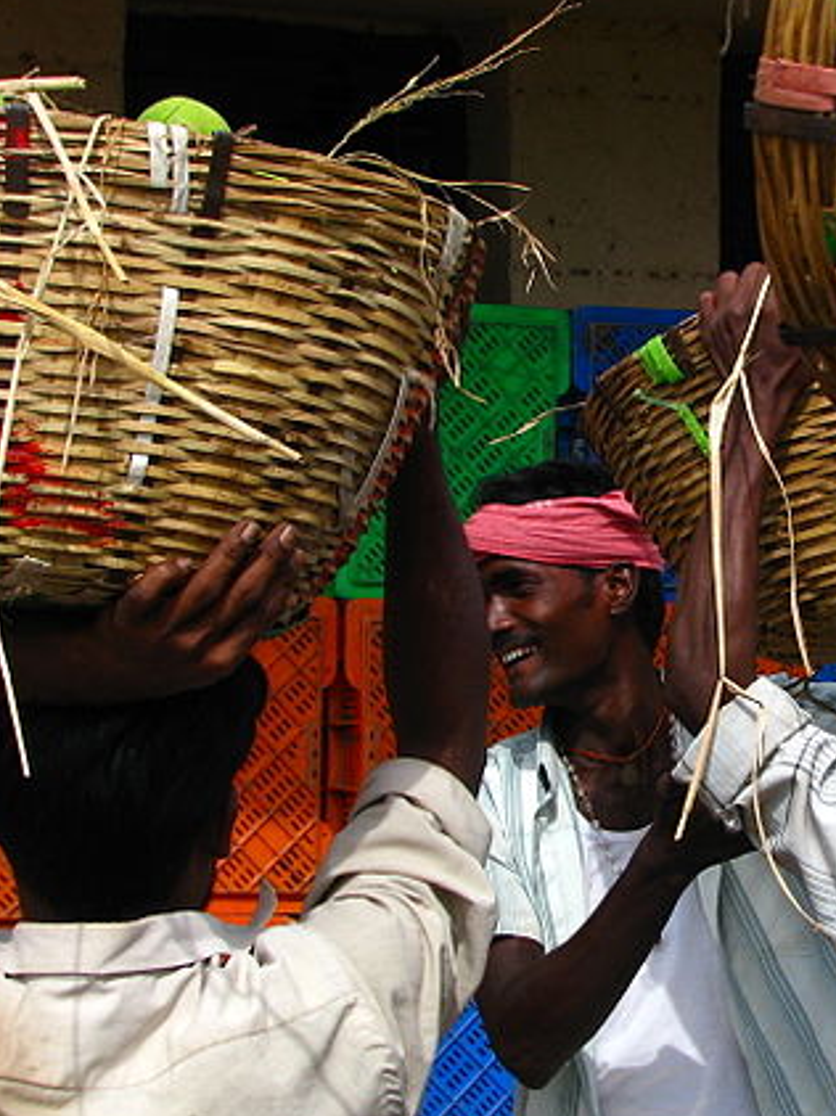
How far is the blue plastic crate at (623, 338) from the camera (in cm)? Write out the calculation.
Edges: (582, 392), (692, 310)
True span ≈ 27.9 cm
Span in pixels = √((692 - 582)² + (392 - 310)²) = 137 px
Focal length ≈ 2430 px
Distance = focal length × true span / span in pixels = 2430 × 27.9 / 137 = 494.9 cm
